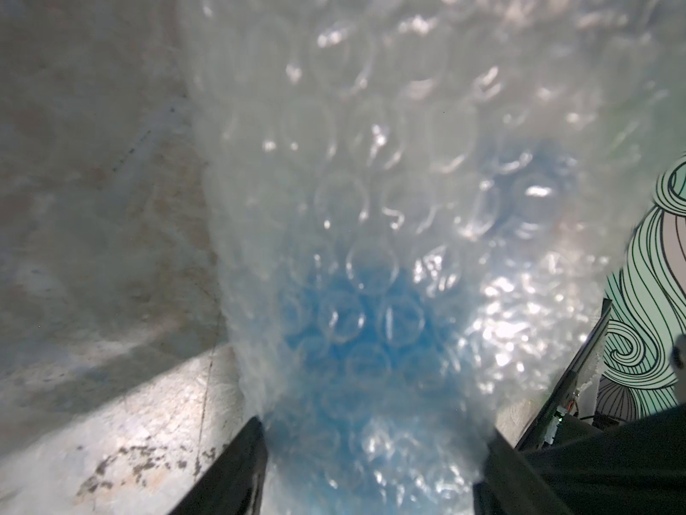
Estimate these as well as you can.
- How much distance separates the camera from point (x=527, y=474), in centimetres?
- around 6 centimetres
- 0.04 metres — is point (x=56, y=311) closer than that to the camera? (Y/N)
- N
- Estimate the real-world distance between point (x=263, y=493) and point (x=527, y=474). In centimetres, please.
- around 8 centimetres
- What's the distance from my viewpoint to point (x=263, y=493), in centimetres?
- around 9 centimetres
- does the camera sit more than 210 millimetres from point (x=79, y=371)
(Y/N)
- N
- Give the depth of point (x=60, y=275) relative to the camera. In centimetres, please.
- around 9 centimetres
